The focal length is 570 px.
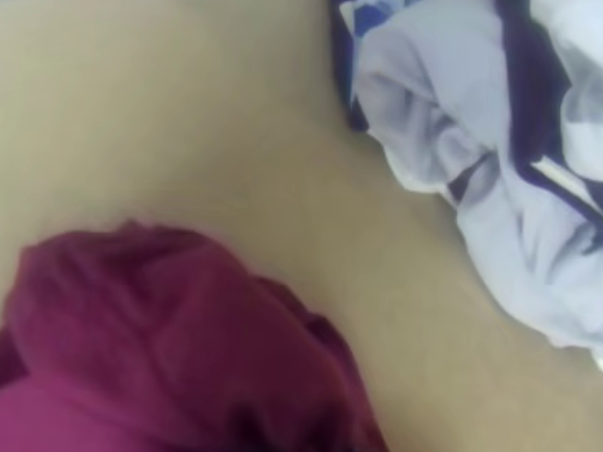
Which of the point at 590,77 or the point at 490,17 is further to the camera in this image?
the point at 490,17

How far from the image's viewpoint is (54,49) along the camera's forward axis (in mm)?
303

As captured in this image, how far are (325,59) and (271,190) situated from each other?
156 mm

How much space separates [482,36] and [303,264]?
0.542 feet

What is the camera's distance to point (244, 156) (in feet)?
1.05

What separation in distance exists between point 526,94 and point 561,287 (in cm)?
11.5

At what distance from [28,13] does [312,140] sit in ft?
0.66

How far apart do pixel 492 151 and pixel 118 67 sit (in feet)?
0.72

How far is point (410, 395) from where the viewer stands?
279 mm

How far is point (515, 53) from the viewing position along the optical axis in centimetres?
29.2

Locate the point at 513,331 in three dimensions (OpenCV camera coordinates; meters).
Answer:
(0.140, 0.066, 0.349)

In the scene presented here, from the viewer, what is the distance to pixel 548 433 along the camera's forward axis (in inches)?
12.30

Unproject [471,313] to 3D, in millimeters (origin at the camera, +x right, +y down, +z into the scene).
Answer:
(105, 53, 337)

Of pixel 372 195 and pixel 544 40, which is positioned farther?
pixel 372 195

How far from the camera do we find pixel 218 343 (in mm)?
122

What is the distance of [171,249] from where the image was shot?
14.0 cm

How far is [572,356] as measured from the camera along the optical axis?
36.7 centimetres

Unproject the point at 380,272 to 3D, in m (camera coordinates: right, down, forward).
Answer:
(0.045, 0.026, 0.319)

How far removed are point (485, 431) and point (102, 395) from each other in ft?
0.78

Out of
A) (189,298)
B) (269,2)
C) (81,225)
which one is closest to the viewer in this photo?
(189,298)

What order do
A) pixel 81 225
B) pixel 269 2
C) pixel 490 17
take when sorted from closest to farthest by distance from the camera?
pixel 81 225 < pixel 490 17 < pixel 269 2

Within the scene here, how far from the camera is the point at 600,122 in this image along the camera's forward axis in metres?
0.23

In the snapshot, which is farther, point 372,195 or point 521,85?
point 372,195
